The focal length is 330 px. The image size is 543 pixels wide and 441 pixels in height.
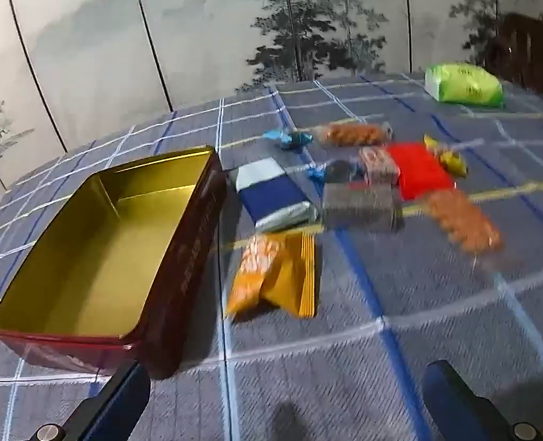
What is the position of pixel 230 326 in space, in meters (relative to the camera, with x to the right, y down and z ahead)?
(-0.028, 0.070, 0.208)

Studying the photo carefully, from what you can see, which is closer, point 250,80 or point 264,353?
point 264,353

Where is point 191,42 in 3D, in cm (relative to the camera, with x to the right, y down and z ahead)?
(-28.3, -63.9, 100.5)

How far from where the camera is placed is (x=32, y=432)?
0.140 metres

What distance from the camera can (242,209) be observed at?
32.7cm

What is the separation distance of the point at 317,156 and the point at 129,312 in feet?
0.967

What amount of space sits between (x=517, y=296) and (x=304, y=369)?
0.174 m

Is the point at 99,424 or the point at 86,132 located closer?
the point at 99,424

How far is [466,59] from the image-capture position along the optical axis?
1.126 m

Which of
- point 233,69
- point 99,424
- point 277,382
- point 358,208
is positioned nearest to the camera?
point 99,424

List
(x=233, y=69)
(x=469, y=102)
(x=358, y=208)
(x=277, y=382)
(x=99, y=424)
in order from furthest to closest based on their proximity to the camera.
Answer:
(x=233, y=69) → (x=469, y=102) → (x=358, y=208) → (x=277, y=382) → (x=99, y=424)

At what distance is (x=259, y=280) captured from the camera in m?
0.208

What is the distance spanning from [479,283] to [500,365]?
2.92 inches

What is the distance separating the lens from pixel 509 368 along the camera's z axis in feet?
0.483

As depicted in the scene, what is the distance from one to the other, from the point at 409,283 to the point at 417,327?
0.136ft

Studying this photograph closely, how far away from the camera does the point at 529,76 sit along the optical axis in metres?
1.059

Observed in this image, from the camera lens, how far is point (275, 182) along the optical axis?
0.329 m

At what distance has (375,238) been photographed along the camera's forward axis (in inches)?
10.52

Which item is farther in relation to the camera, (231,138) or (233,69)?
(233,69)

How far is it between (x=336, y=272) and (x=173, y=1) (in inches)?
44.27

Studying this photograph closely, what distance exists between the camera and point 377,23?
3.369ft

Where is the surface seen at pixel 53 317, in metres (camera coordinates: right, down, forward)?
(-0.193, 0.077, 0.230)

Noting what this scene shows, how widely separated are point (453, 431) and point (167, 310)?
167mm
